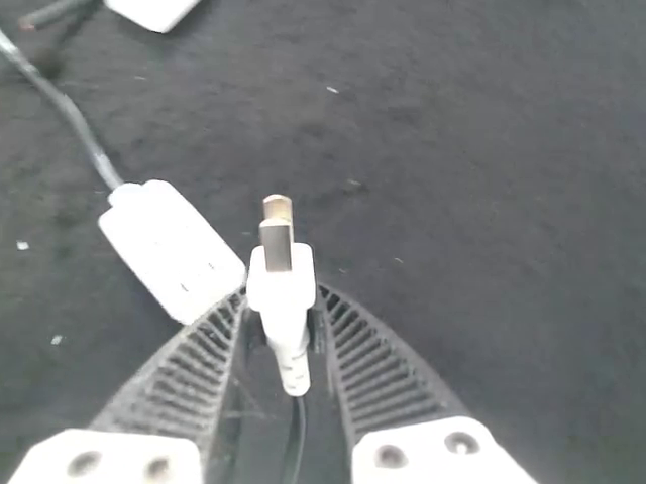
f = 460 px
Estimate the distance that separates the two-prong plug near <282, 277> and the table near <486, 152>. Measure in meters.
Approximately 0.135 meters.
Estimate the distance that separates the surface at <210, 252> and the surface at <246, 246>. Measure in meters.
Approximately 0.021 meters.
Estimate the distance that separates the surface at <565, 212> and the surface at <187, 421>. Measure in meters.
Approximately 0.181 meters.
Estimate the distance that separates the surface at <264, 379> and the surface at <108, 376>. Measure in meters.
Approximately 0.055 meters.
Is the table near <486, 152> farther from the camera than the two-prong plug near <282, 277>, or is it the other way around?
The table.
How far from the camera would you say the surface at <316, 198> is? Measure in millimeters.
Approximately 190 millimeters.
